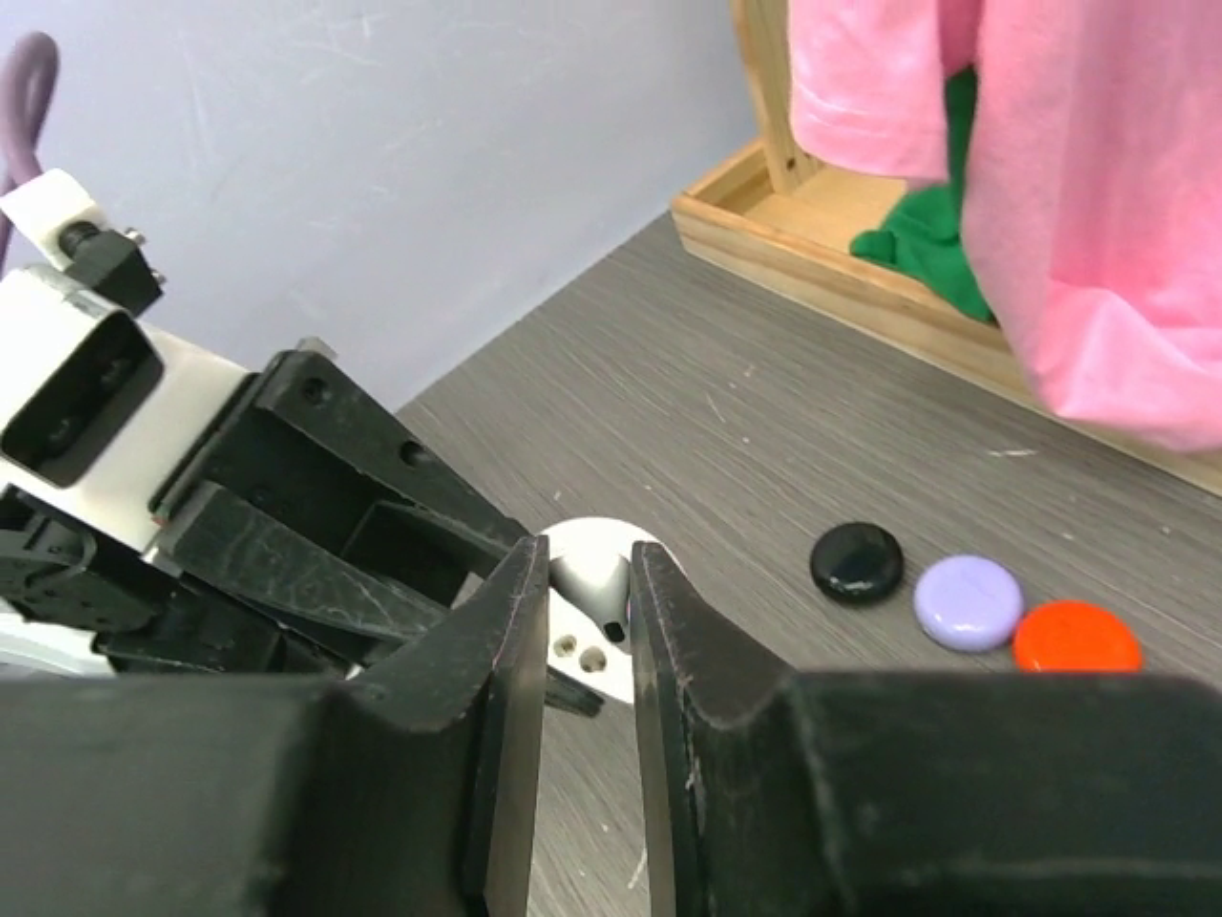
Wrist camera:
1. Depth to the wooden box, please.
643 mm
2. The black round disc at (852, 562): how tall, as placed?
20 mm
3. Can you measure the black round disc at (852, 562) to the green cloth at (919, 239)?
277 mm
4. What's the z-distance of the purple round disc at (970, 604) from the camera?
356 mm
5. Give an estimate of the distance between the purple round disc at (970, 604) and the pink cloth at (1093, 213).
184 mm
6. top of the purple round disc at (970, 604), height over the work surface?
21 mm
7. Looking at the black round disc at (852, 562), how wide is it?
46 mm
